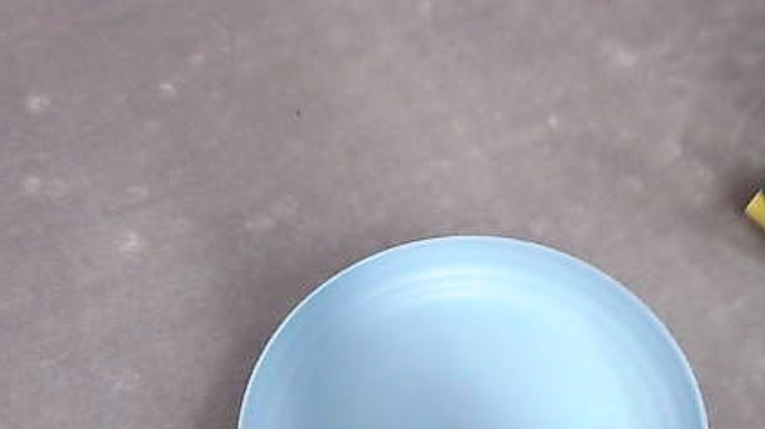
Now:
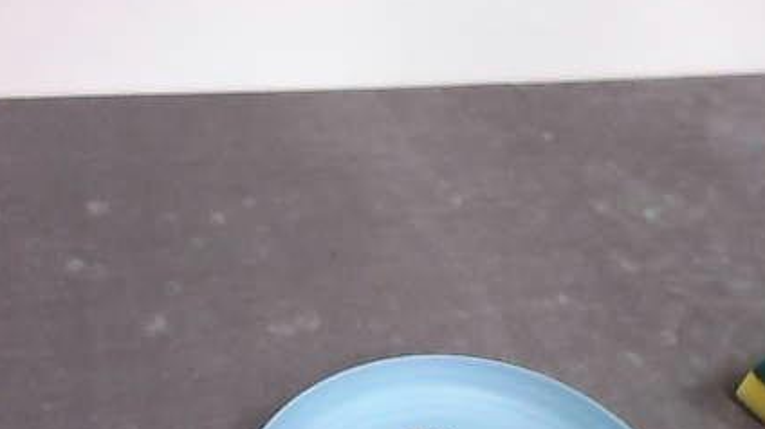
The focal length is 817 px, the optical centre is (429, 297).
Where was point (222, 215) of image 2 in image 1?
[172, 85]
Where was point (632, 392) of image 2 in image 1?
[634, 227]
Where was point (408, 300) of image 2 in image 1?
[387, 157]
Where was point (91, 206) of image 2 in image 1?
[31, 102]
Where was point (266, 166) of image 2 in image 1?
[207, 4]
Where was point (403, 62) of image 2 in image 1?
out of view
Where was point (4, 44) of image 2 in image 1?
out of view
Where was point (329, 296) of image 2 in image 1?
[302, 170]
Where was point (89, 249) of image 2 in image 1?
[42, 161]
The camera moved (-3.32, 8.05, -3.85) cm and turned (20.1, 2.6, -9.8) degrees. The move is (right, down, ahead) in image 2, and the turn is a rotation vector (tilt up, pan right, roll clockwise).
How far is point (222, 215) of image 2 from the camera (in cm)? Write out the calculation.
Match in image 1: (172, 85)
Lens distortion: small
Corrected for the turn = (172, 85) rotated by (-20.1, -2.6, 9.8) degrees = (156, 331)
Parallax in y = 331 - 215 = 116 px
Pixels from centre = 331 - 297 = 34 px
Depth = (focal length * move down - pixels from centre * move ahead) / parallax = (817 * 8.05 - 34 * (-3.85)) / 116 = (6576.85 - (-130.9)) / 116 = 6707.75 / 116 = 57.8 cm
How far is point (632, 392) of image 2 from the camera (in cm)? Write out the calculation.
Match in image 1: (634, 227)
Lens distortion: small
Corrected for the turn = (634, 227) rotated by (-20.1, -2.6, 9.8) degrees = (586, 551)
Parallax in y = 551 - 392 = 159 px
Pixels from centre = 551 - 297 = 254 px
Depth = (focal length * move down - pixels from centre * move ahead) / parallax = (817 * 8.05 - 254 * (-3.85)) / 159 = (6576.85 - (-977.9)) / 159 = 7554.75 / 159 = 47.5 cm
